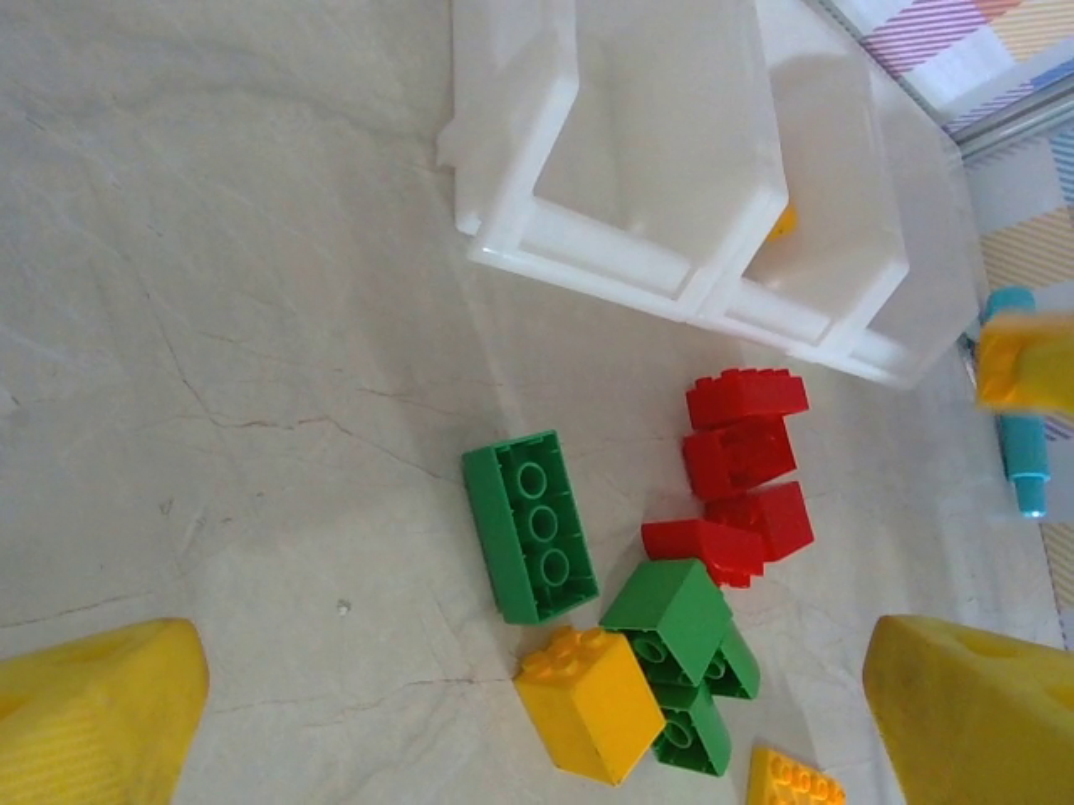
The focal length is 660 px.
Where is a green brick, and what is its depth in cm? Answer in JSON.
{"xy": [532, 525], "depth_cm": 24.3}
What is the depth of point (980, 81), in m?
0.73
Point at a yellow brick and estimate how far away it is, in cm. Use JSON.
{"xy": [588, 701], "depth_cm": 21.9}
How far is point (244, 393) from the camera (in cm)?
20.2
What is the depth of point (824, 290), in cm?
37.3
